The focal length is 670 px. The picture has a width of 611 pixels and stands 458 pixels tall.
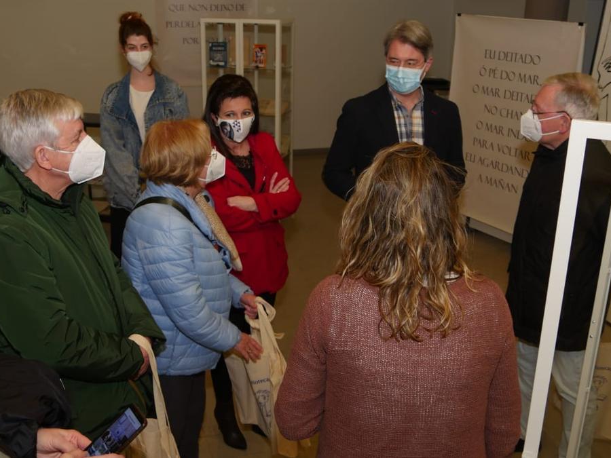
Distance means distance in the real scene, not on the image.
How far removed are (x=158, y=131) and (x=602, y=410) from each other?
73.0 inches

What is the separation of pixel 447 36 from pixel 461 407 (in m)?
8.15

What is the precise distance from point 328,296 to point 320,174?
257 inches

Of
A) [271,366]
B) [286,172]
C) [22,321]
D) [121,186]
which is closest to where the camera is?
[22,321]

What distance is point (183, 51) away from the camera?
753cm

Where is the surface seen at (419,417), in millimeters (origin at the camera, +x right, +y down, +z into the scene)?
(262, 432, 1545)

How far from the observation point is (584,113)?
9.06 ft

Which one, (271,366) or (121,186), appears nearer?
(271,366)

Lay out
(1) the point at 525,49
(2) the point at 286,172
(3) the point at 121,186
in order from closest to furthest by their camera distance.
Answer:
(2) the point at 286,172
(3) the point at 121,186
(1) the point at 525,49

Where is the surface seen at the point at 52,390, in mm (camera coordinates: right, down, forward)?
(-640, 409, 1691)

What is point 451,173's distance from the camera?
297 cm

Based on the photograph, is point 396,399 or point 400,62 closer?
point 396,399

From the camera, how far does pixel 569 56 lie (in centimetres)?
471

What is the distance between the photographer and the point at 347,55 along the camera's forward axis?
28.1 feet

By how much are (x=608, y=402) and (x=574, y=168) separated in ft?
4.91

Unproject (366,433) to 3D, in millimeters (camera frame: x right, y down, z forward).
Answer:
(142, 480, 1579)

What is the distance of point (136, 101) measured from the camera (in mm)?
4037

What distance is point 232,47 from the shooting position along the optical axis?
6024 millimetres

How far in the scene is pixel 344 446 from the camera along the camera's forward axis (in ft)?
5.32

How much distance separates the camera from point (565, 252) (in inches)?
51.7

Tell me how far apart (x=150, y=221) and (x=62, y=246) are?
1.33ft

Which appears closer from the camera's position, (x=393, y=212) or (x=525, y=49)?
(x=393, y=212)

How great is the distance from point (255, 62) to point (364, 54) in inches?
116
